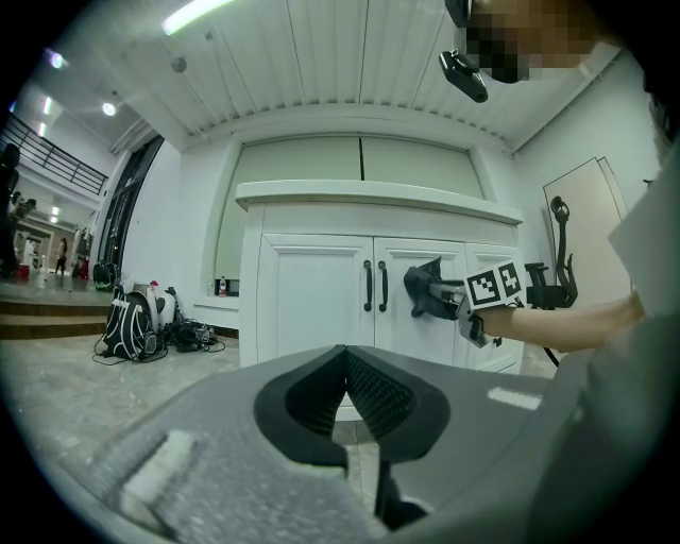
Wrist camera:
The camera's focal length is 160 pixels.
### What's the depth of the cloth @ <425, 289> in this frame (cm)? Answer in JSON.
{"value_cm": 35.7}

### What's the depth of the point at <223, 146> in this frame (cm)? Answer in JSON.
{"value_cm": 158.4}

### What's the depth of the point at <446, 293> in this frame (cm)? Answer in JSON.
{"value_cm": 29.9}

